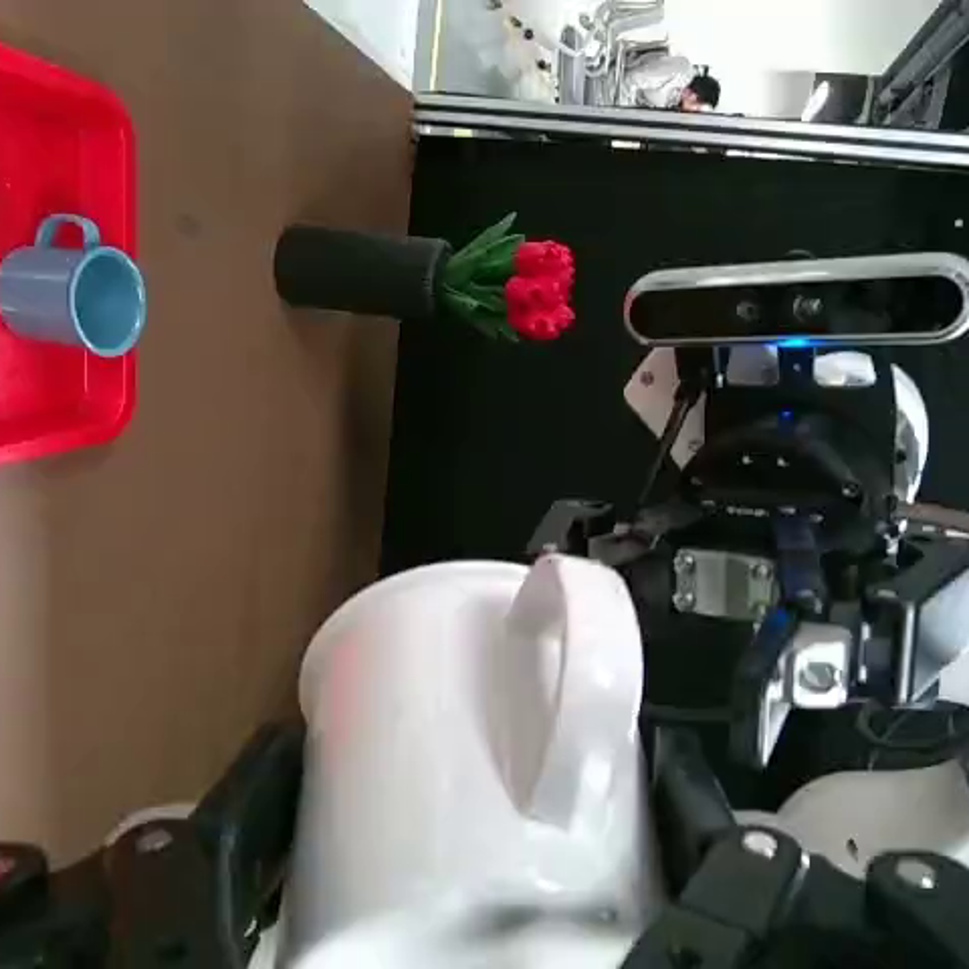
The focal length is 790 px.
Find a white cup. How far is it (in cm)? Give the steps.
Pixel: (471, 691)
Edges: (305, 768), (637, 743)
Size in the image = sqrt((637 - 305)**2 + (768 - 743)**2) = 333 px
True size ~ 5.9 cm
Depth = focal length * true size / size in the image = 790 * 5.9 / 333 = 14.0 cm
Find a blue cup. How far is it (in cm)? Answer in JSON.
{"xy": [77, 297], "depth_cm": 55.9}
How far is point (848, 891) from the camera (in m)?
0.101
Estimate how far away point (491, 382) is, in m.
1.320
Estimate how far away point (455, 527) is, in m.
1.391
